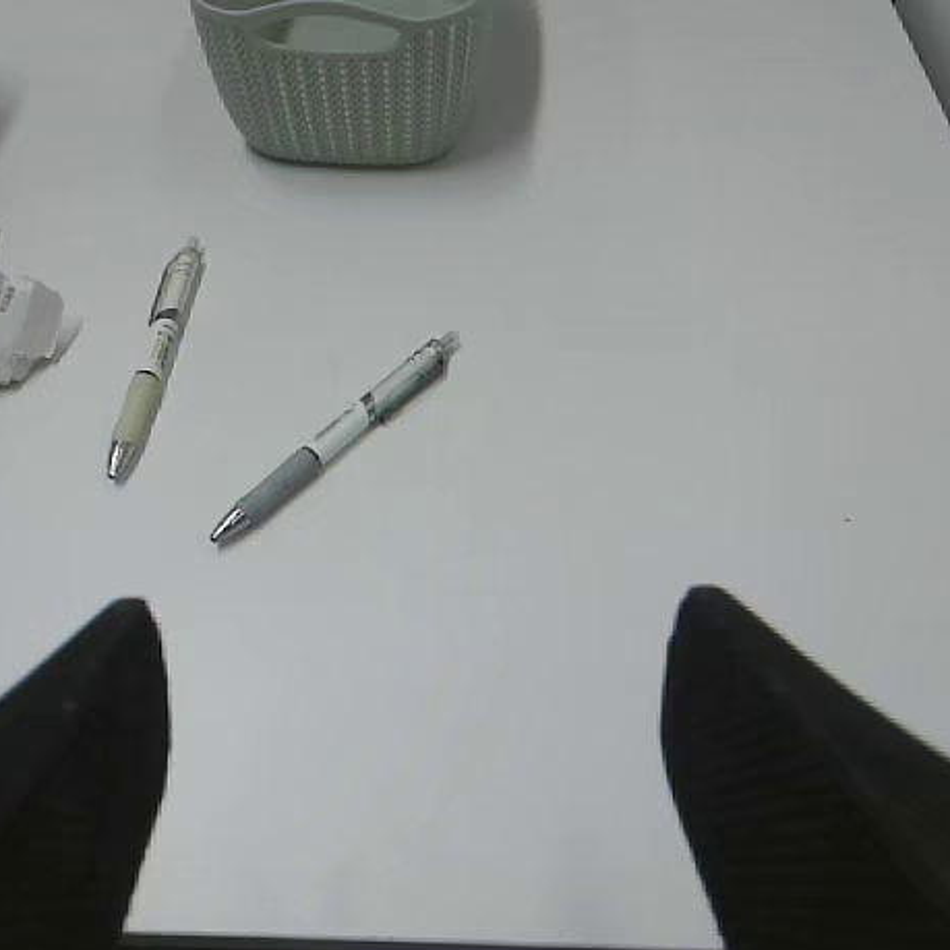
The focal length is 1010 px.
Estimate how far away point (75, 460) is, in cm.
41.7
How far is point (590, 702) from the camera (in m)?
0.350
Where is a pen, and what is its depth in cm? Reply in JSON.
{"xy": [423, 367], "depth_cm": 43.7}
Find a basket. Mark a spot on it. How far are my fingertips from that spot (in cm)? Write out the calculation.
Where the fingertips would meet: at (420, 671), depth ≈ 12.1 cm
Basket: at (328, 81), depth ≈ 48.3 cm
Forward = object depth - fingertip depth = 48.3 - 12.1 = 36.2 cm
Right of the fingertips ≈ -4.7 cm
Down from the fingertips ≈ -20.4 cm
Straight-line distance = √(forward² + right² + down²) = √(36.2² + (-4.7)² + (-20.4)²) = 41.8 cm
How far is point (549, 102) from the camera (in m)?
0.567
